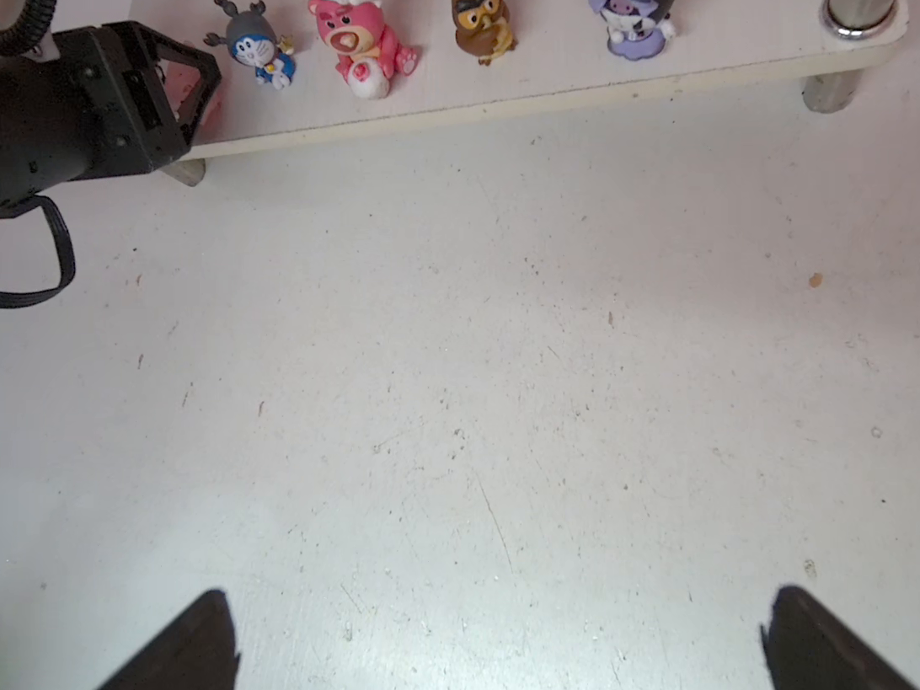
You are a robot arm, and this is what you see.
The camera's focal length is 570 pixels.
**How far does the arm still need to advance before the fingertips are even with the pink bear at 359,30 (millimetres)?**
276 mm

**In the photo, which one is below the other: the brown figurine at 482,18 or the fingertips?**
The fingertips

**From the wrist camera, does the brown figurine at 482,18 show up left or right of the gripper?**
Left

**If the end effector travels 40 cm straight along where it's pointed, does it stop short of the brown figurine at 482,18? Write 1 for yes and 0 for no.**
0

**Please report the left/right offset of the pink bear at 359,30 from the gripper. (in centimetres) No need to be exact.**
8 cm to the left

